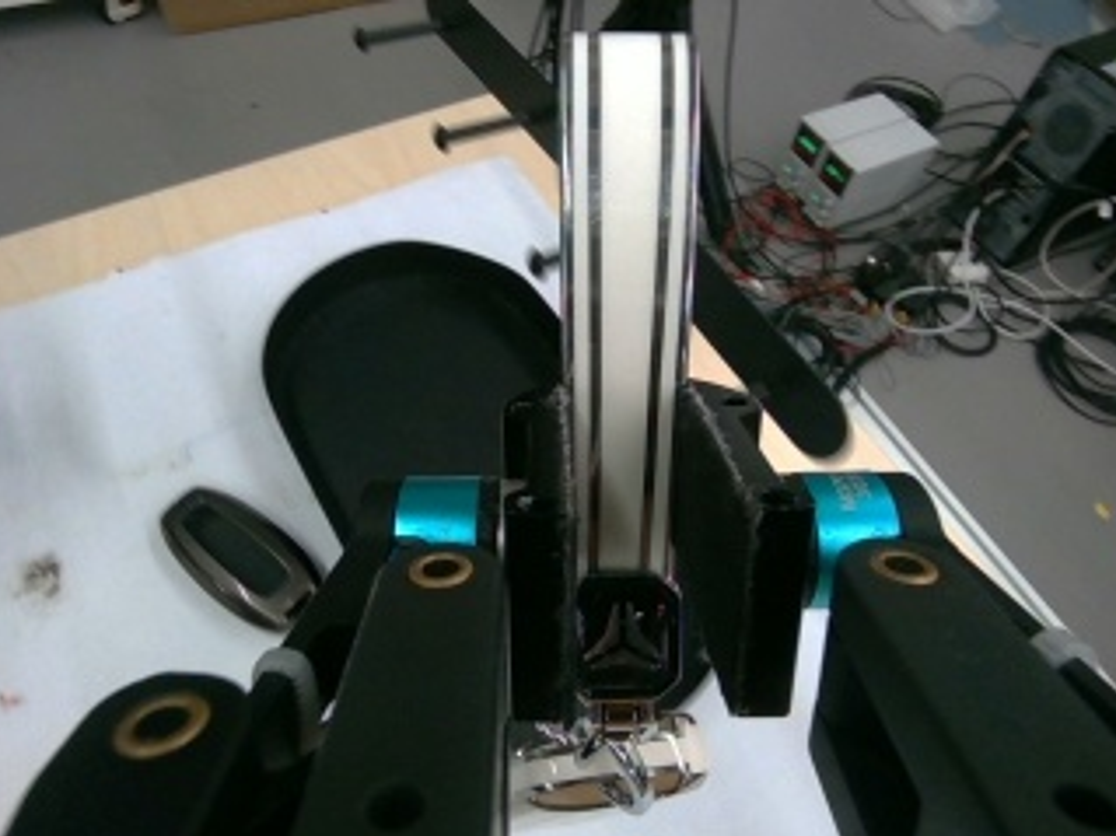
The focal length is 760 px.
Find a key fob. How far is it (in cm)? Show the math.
Position in the image: (239, 554)
Opposite edges: (208, 593), (265, 517)
Size in pixels = sqrt((265 - 208)^2 + (593 - 517)^2) = 95 px
Physical size: about 4.1 cm
Distance = focal length * physical size / size in pixels = 760 * 4.1 / 95 = 32.8 cm
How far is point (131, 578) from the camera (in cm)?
35.5
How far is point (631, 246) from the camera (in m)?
0.092
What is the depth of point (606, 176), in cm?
9.0
